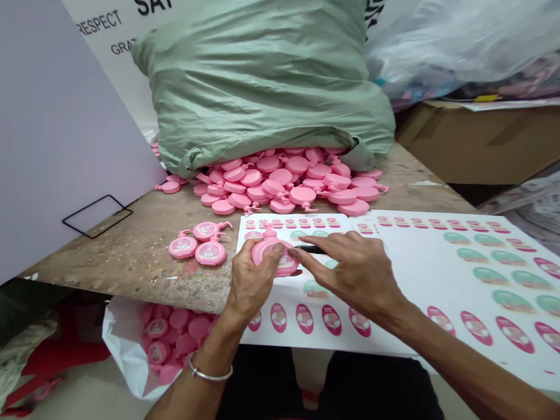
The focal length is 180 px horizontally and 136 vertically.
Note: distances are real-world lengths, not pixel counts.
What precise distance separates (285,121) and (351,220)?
0.392 meters

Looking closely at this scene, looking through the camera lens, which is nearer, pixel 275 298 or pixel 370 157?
pixel 275 298

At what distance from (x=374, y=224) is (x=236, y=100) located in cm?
55.9

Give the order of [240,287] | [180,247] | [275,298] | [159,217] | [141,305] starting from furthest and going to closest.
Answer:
1. [141,305]
2. [159,217]
3. [180,247]
4. [275,298]
5. [240,287]

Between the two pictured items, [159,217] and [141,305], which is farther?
[141,305]

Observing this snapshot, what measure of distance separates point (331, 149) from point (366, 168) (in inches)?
5.03

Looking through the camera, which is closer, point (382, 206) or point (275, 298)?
point (275, 298)

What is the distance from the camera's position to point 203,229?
1.380 feet

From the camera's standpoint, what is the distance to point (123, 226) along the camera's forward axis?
0.441 metres

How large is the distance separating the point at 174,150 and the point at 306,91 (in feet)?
1.441

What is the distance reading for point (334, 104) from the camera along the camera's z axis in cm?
54.3

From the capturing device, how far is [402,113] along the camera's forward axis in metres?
0.851

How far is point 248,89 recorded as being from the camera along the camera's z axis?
482mm

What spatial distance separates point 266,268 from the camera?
22.5 centimetres

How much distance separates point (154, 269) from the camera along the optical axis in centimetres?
35.1

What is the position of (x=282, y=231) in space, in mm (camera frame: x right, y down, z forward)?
(1, 69, 451)

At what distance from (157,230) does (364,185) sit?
0.603 m

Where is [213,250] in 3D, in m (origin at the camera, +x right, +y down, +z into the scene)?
(-0.143, 0.116, 0.370)

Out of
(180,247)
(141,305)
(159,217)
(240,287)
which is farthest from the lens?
(141,305)

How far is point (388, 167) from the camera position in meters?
0.715

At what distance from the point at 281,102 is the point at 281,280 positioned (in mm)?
587

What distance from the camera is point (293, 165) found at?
560 millimetres

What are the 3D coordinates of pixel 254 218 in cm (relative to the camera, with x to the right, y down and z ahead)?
(-6.9, 2.9, 48.3)
